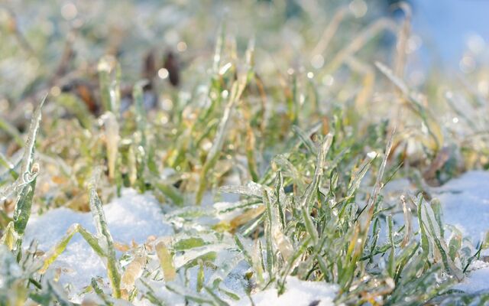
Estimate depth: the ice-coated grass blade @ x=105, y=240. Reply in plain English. Relative to the camera, the ice-coated grass blade @ x=105, y=240 sits at a depth of 45.3 cm.
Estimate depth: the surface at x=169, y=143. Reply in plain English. Relative to the camera, the surface at x=169, y=143 sits at a depth of 62.1 cm.
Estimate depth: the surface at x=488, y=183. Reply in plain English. Relative to the camera, the surface at x=488, y=183 sits at a depth of 57.6 cm.
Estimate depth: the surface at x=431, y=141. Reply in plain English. Relative to the camera, the surface at x=431, y=141 sits at a depth of 59.8 cm.
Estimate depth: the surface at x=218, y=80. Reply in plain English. Relative to the camera, the surface at x=218, y=80 sits at a depth of 60.9 cm.
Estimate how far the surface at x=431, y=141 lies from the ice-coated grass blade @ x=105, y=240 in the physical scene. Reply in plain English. The distance of the ice-coated grass blade @ x=105, y=240 from the surface at x=431, y=141 is about 25.5 cm.
